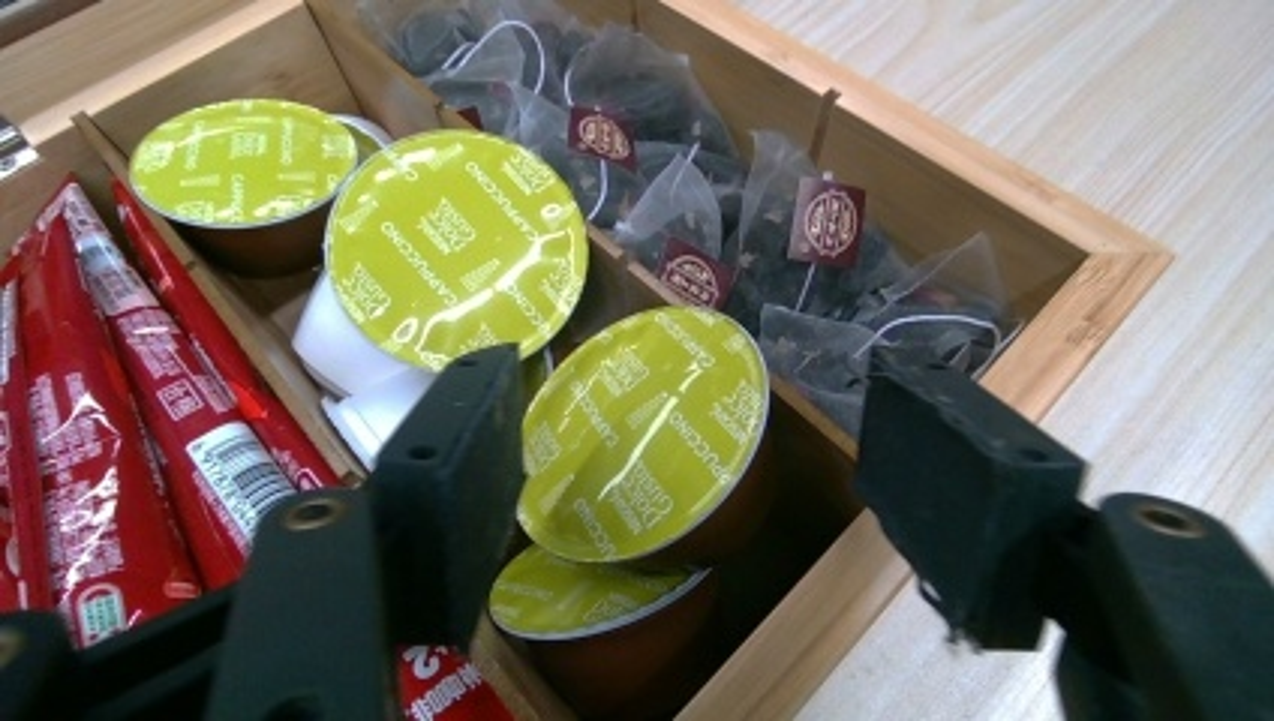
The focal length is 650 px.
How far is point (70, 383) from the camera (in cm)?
12.5
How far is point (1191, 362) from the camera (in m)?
0.20
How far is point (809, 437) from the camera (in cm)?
12.3
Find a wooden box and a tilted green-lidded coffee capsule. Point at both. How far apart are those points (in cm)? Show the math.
Wooden box: pixel (1107, 268), depth ≈ 12.9 cm
Tilted green-lidded coffee capsule: pixel (647, 434), depth ≈ 11.3 cm
Gap across the image ≈ 9.7 cm
Depth gap = 12.9 - 11.3 = 1.6 cm
Distance = √(gap across the image² + depth gap²) = √(9.7² + 1.6²) = 9.8 cm
